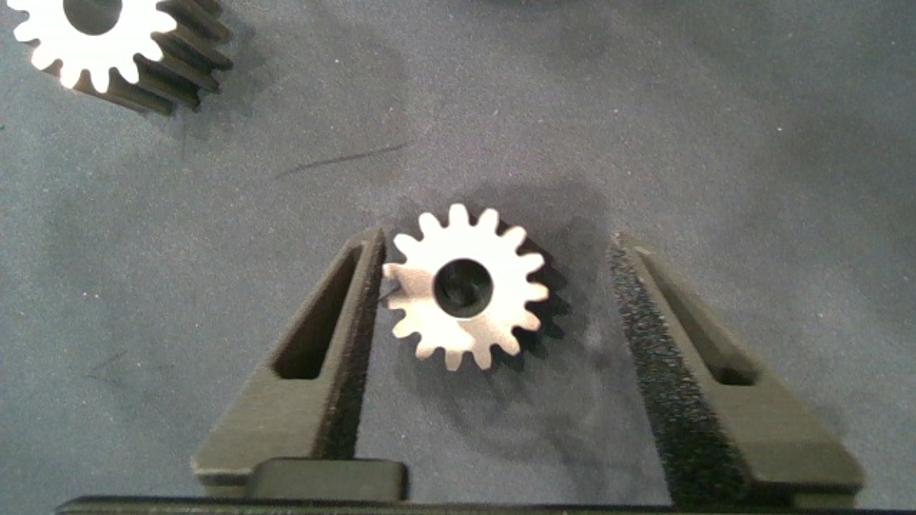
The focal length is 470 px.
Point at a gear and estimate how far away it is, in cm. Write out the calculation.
Pixel: (465, 292)
Opposite edges: (460, 204), (472, 355)
Size in pixels = √((472 − 460)² + (355 − 204)²) = 151 px
Real size ≈ 3.8 cm
Depth = focal length × real size / size in pixels = 470 × 3.8 / 151 = 11.8 cm
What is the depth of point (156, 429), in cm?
14.5
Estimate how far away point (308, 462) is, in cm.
6.3
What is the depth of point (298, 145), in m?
0.139
